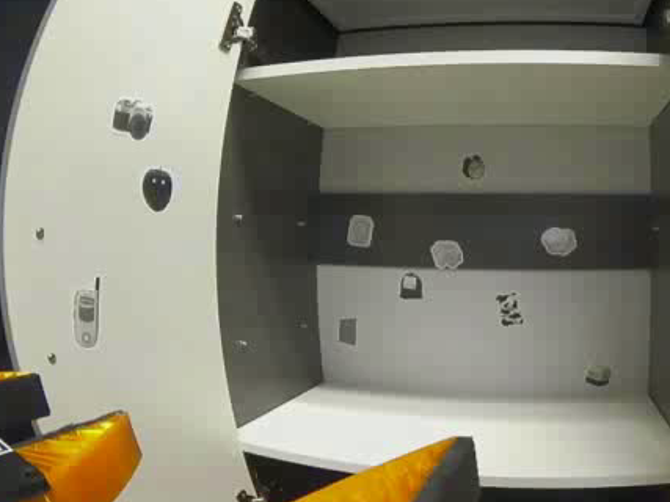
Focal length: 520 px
<question>Depth of the spot at [229, 342] from the viewer? Use inches. A rough figure will do. Say it as you would aloud.</question>
<answer>Twenty-three inches</answer>
<question>depth from camera for the spot at [342, 160]
Use inches. A rough figure will do. Say it as you would aloud.</question>
<answer>Thirty-one inches</answer>
<question>camera-to-spot at [446, 338] minus camera-to-spot at [243, 209]? Use inches. A rough figure will do. Say it as you would aloud.</question>
<answer>Five inches</answer>
<question>the depth at the spot at [388, 21]? Use inches. A rough figure will do. Say it as you would aloud.</question>
<answer>Twenty-eight inches</answer>
<question>Ranking the spot at [527, 380] and the spot at [573, 110] by distance from the camera, which comes out farther?</question>
<answer>The spot at [527, 380]</answer>
<question>How much is the distance from the spot at [446, 338] to the spot at [573, 110]? Use inches. A rough figure will do. Say it as you would aloud.</question>
<answer>Sixteen inches</answer>
<question>Estimate how far the spot at [527, 380] lies from the spot at [243, 209] in the physical scene. Use inches. A rough figure will do. Say it as you would aloud.</question>
<answer>Nineteen inches</answer>
